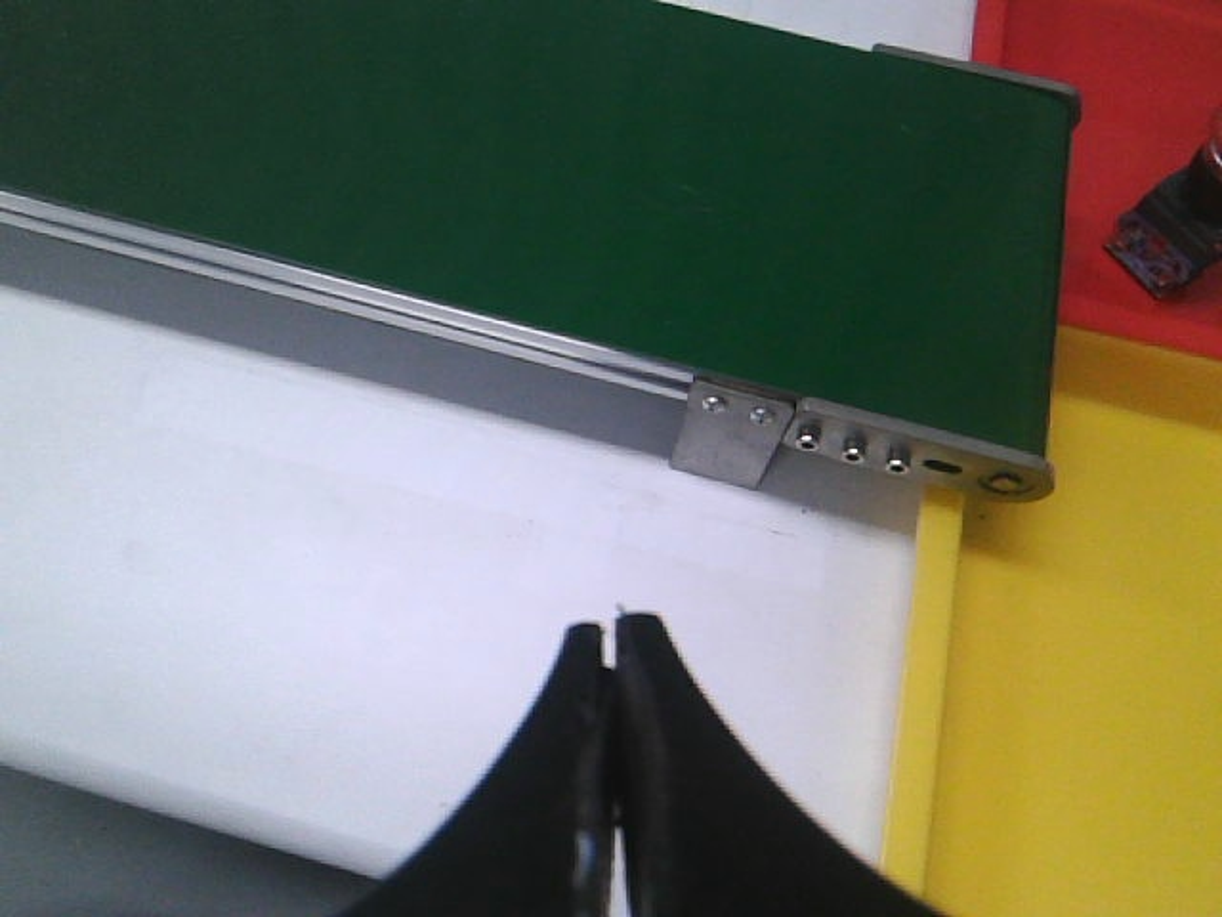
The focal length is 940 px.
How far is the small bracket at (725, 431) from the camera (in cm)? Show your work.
Real span ≈ 3.3 cm
Edge pixels: (683, 420), (777, 446)
Span in pixels = sqrt((777 - 683)^2 + (446 - 420)^2) = 98 px
Depth = focal length * real span / span in pixels = 940 * 3.3 / 98 = 31.7 cm
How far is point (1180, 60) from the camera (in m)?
0.45
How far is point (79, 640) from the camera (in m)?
0.32
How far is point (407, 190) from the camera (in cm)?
31.8
